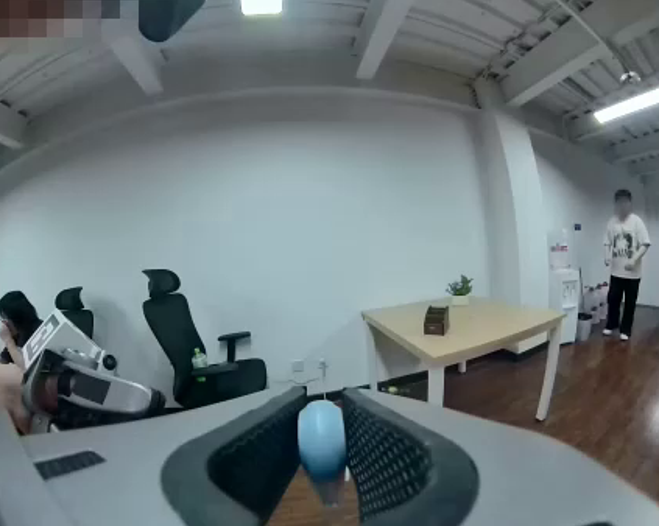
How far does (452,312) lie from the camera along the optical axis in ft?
4.507

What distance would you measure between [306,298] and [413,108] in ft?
6.030

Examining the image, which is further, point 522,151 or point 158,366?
point 522,151

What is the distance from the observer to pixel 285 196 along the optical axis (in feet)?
5.368

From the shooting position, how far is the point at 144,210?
1474 mm

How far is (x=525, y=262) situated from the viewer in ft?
5.506

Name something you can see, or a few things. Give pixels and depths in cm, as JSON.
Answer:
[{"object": "table", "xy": [466, 322], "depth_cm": 113.2}]

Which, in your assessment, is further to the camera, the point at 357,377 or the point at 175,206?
the point at 357,377

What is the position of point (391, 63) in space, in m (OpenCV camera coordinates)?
(0.525, -1.703, 1.625)

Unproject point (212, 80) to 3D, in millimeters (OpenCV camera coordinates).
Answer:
(-879, -1394, 1423)

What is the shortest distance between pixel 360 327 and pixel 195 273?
4.204ft

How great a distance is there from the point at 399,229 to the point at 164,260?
1.776 m

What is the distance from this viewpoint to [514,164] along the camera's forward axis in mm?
1663

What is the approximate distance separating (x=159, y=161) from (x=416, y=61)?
88.63 inches

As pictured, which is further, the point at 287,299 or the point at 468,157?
the point at 468,157

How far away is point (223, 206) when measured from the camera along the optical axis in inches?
61.83

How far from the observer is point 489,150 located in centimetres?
179.1

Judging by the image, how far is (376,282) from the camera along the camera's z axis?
1.750 metres
